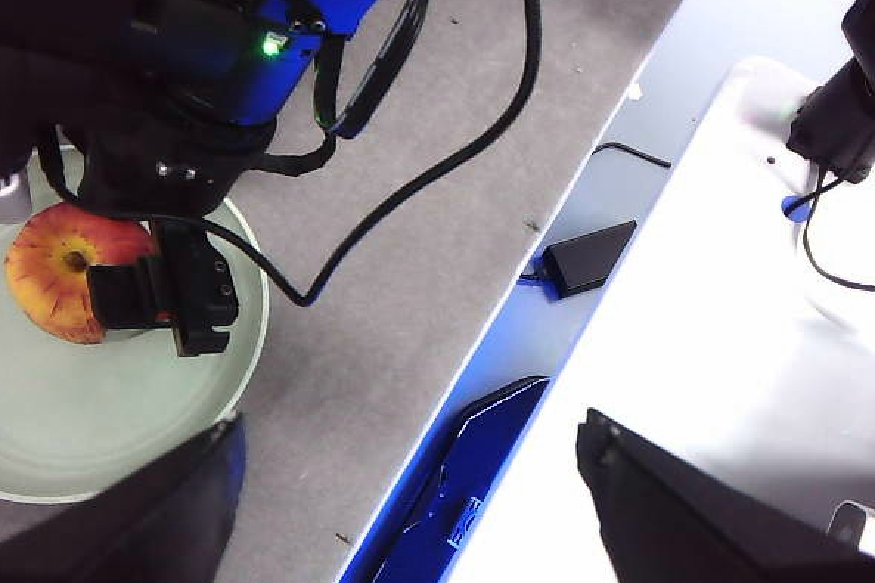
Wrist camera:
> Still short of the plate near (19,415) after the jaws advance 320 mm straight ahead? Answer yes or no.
no
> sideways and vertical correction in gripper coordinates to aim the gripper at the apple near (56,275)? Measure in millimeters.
left by 175 mm and down by 34 mm
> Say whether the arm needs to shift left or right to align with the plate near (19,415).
left
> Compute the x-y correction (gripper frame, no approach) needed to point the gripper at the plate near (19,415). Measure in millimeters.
left by 210 mm and down by 113 mm
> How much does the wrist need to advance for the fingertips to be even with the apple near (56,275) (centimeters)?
approx. 19.9 cm
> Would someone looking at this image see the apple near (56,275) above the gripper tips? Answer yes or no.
yes
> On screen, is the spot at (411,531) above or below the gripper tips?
below
